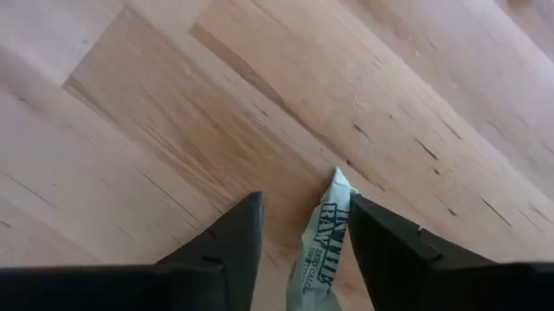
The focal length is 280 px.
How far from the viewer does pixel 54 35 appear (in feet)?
0.32

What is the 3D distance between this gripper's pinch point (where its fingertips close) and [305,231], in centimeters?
1.4

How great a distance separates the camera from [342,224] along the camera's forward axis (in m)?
0.11

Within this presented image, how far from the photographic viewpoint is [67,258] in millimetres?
106

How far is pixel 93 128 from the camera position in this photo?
4.06 inches

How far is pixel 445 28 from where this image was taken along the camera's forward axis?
0.12m

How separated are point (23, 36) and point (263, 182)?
3.92 inches

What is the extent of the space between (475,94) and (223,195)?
4.50 inches

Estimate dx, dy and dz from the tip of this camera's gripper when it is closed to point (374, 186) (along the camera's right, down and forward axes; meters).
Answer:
(0.028, -0.006, 0.008)

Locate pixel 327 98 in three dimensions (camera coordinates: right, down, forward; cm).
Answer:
(1.8, -2.3, 11.2)

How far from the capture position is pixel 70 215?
10.5 cm

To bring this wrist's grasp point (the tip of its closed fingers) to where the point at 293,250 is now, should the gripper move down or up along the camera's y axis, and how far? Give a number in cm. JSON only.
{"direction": "down", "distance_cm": 2.1}

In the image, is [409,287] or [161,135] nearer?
[409,287]

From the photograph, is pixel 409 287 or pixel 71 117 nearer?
pixel 409 287

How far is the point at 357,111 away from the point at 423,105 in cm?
2.9

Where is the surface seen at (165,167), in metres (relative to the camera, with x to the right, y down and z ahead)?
(-0.044, 0.004, 0.107)

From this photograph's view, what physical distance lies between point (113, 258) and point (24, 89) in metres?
0.07

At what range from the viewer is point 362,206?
92 mm

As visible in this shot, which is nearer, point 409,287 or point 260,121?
point 409,287

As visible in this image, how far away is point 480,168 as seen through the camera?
123 millimetres

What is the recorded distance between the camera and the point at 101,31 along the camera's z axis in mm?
100

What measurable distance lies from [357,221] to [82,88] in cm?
10.9

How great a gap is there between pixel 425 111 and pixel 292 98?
57mm

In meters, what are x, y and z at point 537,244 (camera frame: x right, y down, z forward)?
(0.119, 0.041, 0.129)

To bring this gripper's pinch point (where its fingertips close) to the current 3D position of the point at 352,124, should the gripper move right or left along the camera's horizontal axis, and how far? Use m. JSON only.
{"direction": "right", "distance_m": 0.018}
